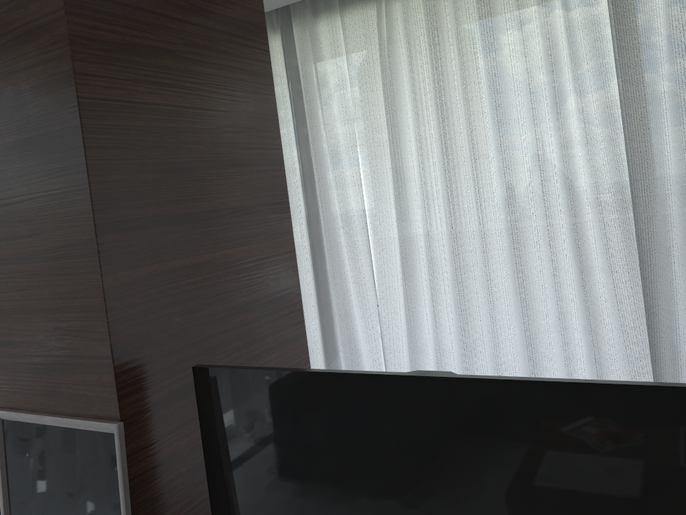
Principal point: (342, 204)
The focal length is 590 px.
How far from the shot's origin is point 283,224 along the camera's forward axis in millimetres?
2005

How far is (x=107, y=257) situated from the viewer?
1382 millimetres

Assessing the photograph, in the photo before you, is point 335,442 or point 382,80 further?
point 382,80

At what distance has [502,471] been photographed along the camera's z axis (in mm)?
1088

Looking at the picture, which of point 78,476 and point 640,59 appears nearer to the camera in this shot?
point 78,476

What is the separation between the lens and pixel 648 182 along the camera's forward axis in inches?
83.1

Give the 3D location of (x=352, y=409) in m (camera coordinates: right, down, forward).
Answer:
(0.02, 0.43, 1.24)

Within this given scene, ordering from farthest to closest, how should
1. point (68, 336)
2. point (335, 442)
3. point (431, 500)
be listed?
point (68, 336)
point (335, 442)
point (431, 500)

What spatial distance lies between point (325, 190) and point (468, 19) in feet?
3.23

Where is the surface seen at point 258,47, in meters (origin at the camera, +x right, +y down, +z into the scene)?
(-0.28, -0.53, 1.99)

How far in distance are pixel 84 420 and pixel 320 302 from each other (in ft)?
5.01

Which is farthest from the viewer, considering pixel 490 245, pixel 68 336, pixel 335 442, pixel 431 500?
pixel 490 245

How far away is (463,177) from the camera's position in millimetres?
2501

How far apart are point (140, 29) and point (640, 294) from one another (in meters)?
1.92

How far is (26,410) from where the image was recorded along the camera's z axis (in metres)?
1.54

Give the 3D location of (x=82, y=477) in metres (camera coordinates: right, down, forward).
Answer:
(-0.63, 0.66, 1.43)

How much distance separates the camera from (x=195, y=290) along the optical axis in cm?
162

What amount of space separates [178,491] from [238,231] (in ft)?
2.35

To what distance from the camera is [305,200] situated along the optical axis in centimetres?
285

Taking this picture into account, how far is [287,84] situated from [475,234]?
1172mm

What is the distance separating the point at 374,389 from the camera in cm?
121

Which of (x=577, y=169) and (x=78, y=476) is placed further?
(x=577, y=169)

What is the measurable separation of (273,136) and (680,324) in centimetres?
160
